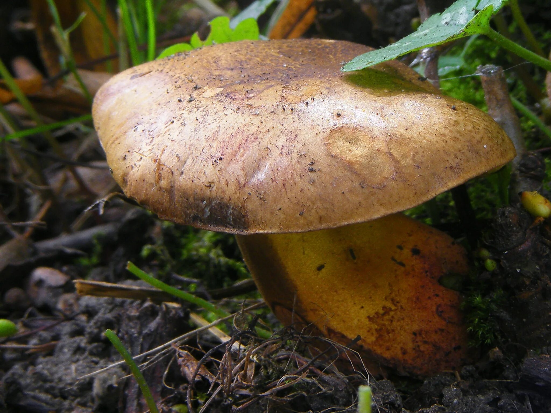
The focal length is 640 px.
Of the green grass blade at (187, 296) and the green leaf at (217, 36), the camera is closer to the green grass blade.
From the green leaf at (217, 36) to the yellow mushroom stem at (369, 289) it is 9.2 cm.
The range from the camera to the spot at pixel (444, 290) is 15.0 cm.
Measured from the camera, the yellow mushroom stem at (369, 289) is 14.8 cm away.
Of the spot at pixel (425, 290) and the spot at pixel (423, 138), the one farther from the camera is the spot at pixel (425, 290).
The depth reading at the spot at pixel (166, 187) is 12.9 cm.
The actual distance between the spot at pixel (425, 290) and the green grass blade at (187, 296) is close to 5.8 cm.
